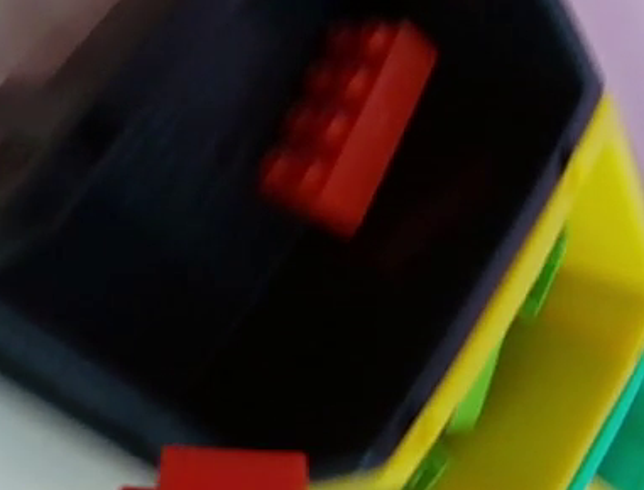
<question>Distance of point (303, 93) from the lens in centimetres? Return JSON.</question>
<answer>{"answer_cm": 23.0}</answer>
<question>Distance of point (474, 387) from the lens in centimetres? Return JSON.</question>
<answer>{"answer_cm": 27.5}</answer>
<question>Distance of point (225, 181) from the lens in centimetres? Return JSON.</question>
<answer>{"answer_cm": 22.1}</answer>
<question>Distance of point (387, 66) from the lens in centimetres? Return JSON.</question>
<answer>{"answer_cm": 21.4}</answer>
